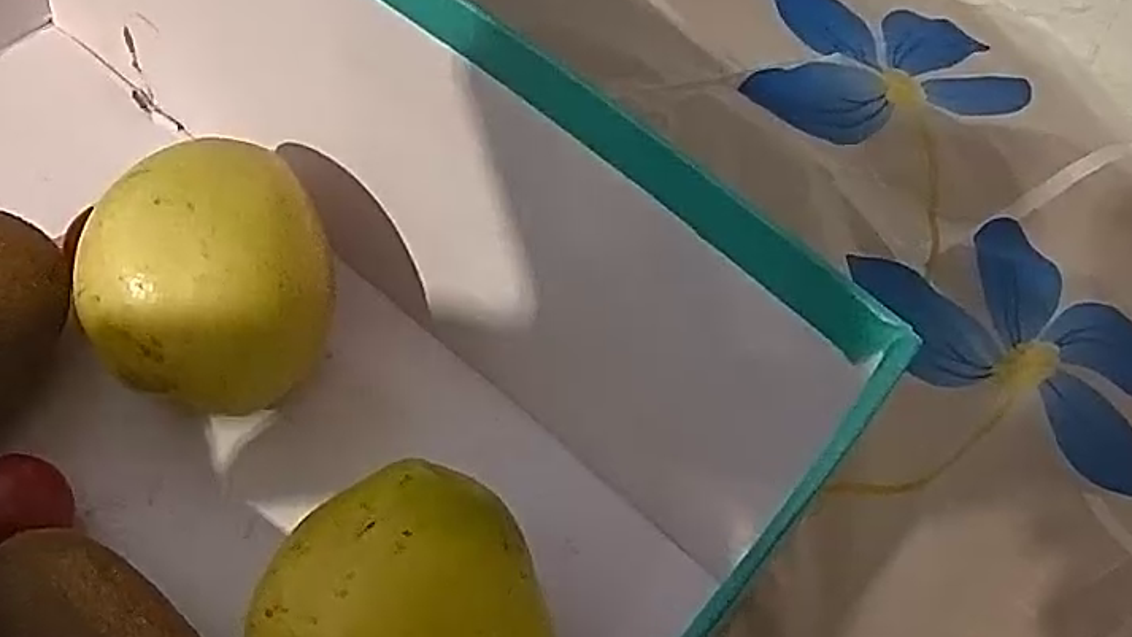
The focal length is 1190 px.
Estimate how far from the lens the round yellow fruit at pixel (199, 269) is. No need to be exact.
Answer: 0.25 m, roughly.
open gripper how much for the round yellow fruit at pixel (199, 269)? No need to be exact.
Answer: Around 0.06 m, I'd say.
